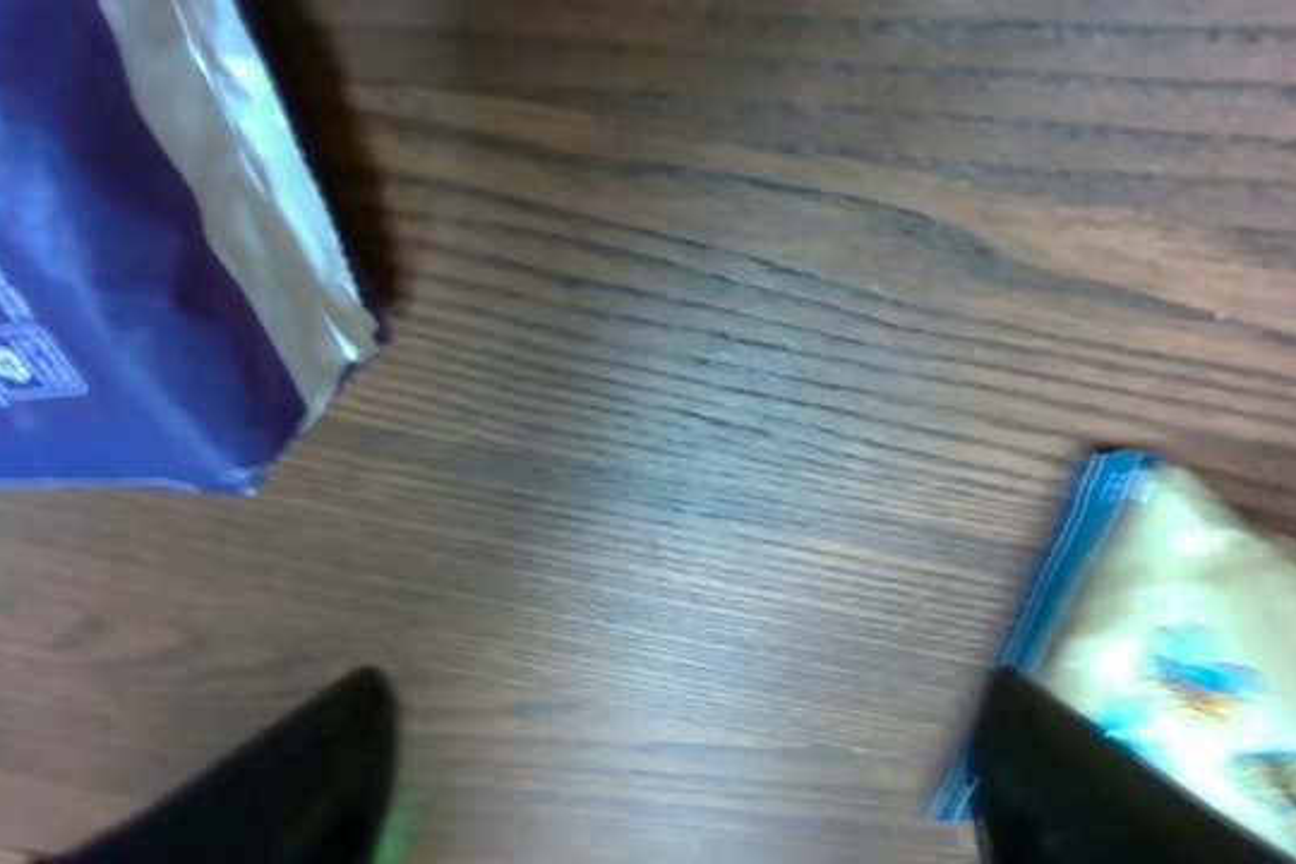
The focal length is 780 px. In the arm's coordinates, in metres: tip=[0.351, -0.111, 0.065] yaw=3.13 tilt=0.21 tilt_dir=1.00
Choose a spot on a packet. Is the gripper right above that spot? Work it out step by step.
Packet: pixel (142, 327)
Where the gripper would land: (708, 389)
Error right in the picture ≈ -0.067 m
Error up in the picture ≈ 0.038 m
Picture right, in the arm's axes = (cos(yaw), sin(yaw)) = (cos(3.13), sin(3.13)) = (-1.000, 0.012)
Picture up, in the arm's axes = (-sin(yaw), cos(yaw)) = (-0.012, -1.000)
Move = error right × picture right + error up × picture up = -0.067 × (-1.000, 0.012) + 0.038 × (-0.012, -1.000) = (0.067, -0.039) m
Target = tip + move = (0.351, -0.111) + (0.067, -0.039) = (0.418, -0.150) m
Length of the move = √(0.067² + (-0.039)²) = 0.078 m
Lined up (within 0.02 m)? 0.078 ≥ 0.02, so no
